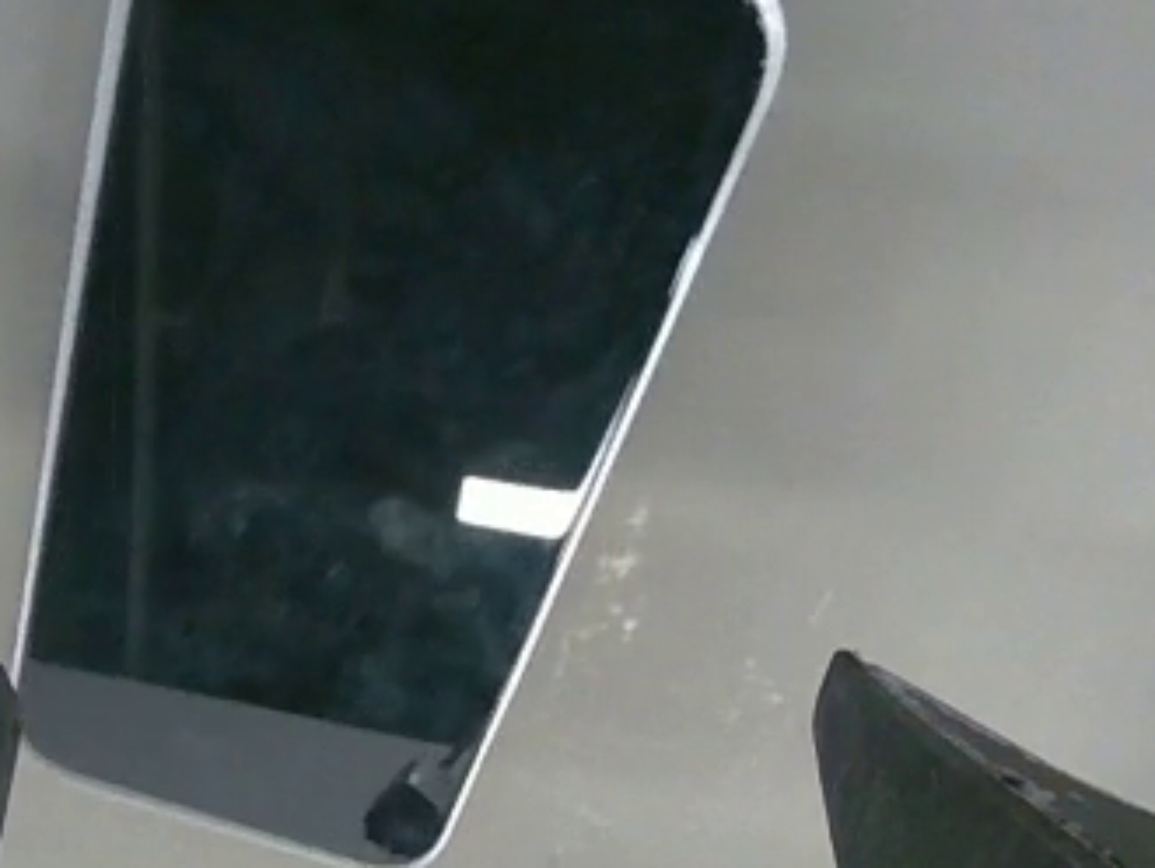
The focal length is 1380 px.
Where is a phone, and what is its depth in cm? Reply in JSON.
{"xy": [432, 103], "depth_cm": 15.9}
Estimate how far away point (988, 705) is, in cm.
19.8
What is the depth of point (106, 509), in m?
0.193
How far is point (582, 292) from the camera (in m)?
0.170
